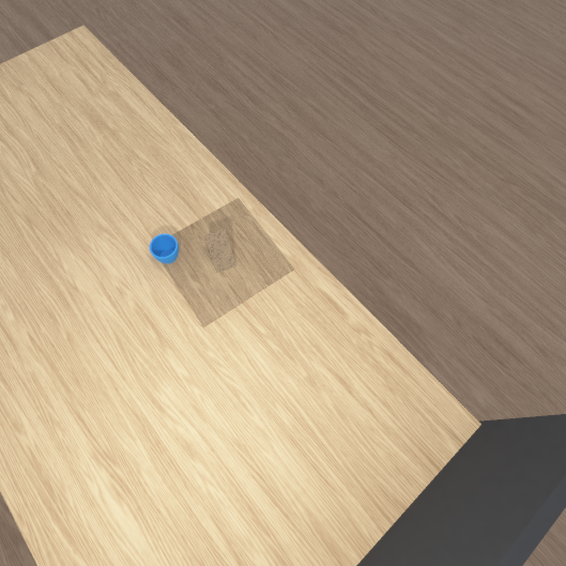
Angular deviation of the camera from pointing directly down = 23°
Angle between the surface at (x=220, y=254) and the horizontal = 50°
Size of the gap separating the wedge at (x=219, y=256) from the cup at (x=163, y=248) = 6.8 centimetres
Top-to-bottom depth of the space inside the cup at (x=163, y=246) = 5.0 centimetres
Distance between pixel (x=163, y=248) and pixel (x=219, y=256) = 15.3 centimetres
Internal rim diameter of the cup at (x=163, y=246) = 5.9 centimetres
